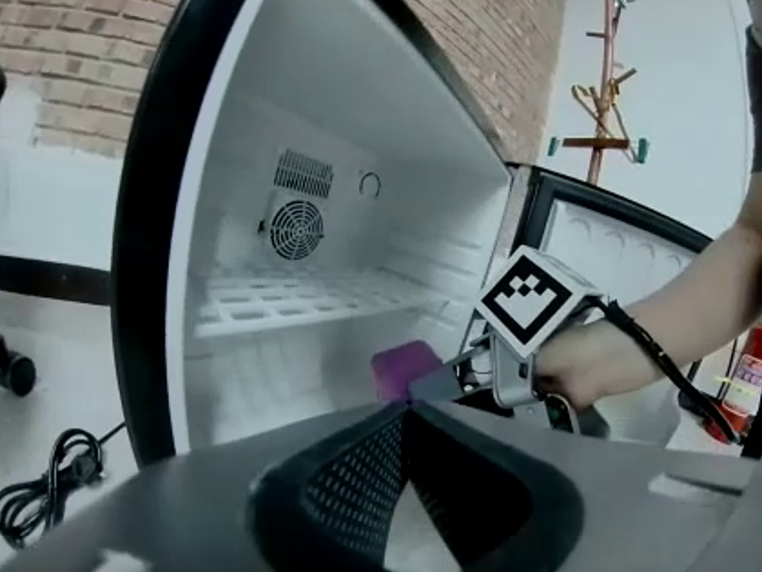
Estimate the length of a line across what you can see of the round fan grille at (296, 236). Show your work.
Physical span ≈ 8.0 cm
Opposite edges: (296, 200), (296, 258)
Apparent span = 258 - 200 = 58 px
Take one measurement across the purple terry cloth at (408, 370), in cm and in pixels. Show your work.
Physical span ≈ 7.8 cm
Opposite edges: (376, 381), (441, 360)
Apparent span = √((441 - 376)² + (381 - 360)²) = 68 px
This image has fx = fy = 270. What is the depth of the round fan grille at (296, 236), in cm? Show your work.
Depth = focal length · physical span / apparent span = 270 · 8.0 / 58 = 37.2 cm
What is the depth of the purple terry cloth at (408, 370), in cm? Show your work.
Depth = focal length · physical span / apparent span = 270 · 7.8 / 68 = 31.0 cm
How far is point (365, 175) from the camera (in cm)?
43.5
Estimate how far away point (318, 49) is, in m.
0.159
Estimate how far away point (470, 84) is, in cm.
100.3
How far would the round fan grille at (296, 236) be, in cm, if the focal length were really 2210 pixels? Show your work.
Depth = focal length · physical span / apparent span = 2210 · 8.0 / 58 = 304.8 cm
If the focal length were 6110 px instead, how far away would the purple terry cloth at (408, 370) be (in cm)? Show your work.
Depth = focal length · physical span / apparent span = 6110 · 7.8 / 68 = 700.9 cm
